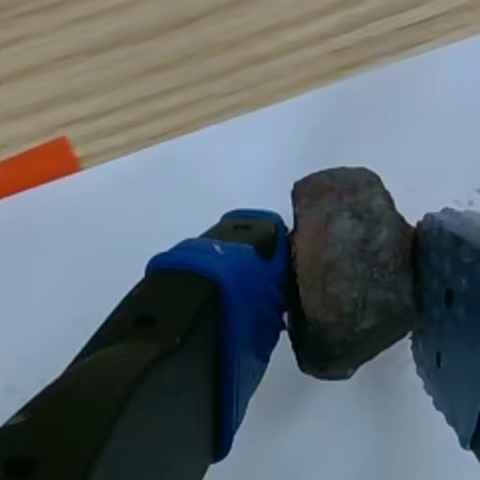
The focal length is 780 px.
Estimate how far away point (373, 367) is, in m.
0.138
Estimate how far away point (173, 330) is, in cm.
10.4
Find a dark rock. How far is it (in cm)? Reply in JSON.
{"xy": [350, 239], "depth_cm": 13.2}
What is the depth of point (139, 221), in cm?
13.1
